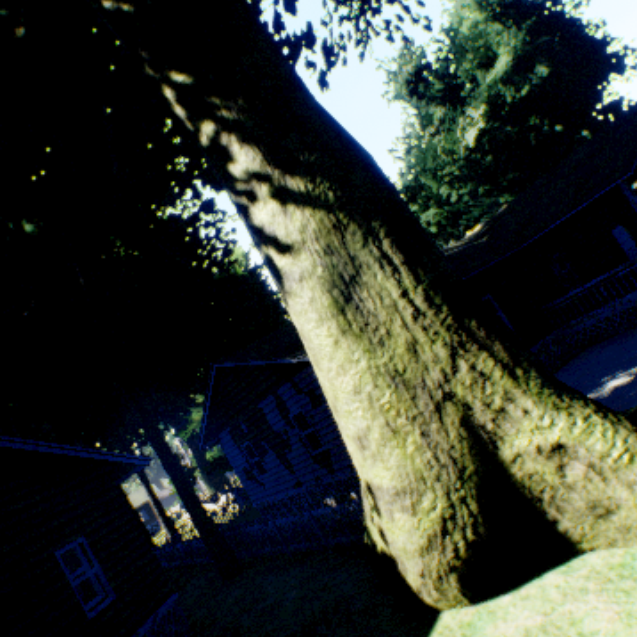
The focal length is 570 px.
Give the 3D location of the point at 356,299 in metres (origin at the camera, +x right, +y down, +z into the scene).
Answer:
(0.54, -0.26, 8.51)

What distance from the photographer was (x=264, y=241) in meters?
9.34

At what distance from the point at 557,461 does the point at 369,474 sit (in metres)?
2.60

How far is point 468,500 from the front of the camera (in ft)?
24.8

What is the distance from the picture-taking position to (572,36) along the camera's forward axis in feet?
175

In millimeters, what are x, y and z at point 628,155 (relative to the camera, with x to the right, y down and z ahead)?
(9615, -5024, 18968)

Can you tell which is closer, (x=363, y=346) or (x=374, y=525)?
(x=363, y=346)

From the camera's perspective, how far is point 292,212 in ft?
28.9

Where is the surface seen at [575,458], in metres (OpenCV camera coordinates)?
(3.09, 1.71, 7.10)

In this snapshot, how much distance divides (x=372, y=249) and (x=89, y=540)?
9676 mm

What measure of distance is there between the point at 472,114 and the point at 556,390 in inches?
1792

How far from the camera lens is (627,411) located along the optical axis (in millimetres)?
11913

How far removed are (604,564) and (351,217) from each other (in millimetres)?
5481

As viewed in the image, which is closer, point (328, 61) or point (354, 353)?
point (354, 353)

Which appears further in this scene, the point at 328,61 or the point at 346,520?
the point at 328,61

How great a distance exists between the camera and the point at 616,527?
6.92 m

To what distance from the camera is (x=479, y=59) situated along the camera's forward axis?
4947 cm

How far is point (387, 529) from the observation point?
851 cm

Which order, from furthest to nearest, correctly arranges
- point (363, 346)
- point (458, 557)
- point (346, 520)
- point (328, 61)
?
point (328, 61), point (346, 520), point (363, 346), point (458, 557)

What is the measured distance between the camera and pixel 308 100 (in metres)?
9.11

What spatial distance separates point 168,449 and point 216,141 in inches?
477

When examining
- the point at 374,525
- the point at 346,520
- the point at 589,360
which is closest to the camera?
the point at 374,525

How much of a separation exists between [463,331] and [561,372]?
1368cm
